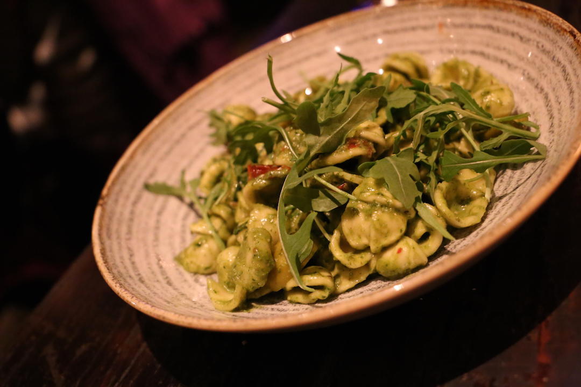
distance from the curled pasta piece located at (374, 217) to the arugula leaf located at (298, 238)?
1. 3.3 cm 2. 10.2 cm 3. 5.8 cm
1
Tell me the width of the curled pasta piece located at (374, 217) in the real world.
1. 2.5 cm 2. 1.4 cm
1
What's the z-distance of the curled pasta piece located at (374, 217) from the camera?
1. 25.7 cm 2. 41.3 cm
1
